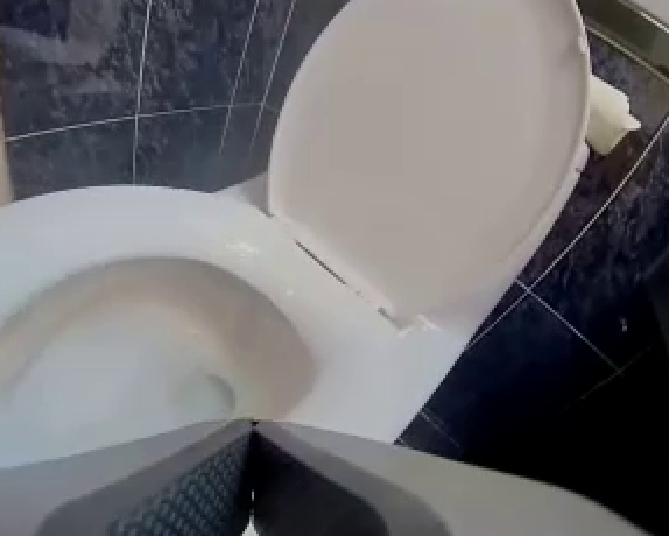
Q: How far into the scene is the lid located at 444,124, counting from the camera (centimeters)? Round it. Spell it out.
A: Thirty-nine centimetres.
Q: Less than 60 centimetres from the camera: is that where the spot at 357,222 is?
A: Yep.
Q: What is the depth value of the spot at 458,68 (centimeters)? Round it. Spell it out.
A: Thirty-seven centimetres.
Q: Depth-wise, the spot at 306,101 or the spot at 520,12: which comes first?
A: The spot at 520,12.
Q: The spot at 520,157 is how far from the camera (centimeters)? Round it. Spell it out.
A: Thirty-six centimetres.
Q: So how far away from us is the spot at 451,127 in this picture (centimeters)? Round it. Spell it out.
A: Thirty-nine centimetres.
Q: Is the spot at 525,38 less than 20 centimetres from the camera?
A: Nope.
